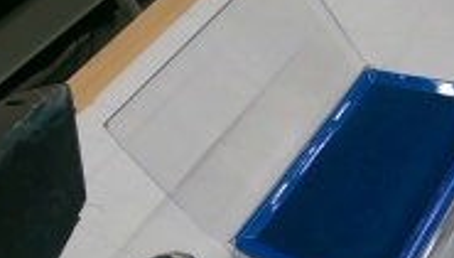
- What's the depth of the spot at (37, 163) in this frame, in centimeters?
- 8.9 cm
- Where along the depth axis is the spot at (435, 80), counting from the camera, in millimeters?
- 281 mm
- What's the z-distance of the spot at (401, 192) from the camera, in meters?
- 0.239 m
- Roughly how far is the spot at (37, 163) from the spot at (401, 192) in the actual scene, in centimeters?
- 18.8 cm
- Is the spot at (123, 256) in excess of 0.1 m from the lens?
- Yep
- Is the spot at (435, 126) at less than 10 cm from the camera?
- Nope
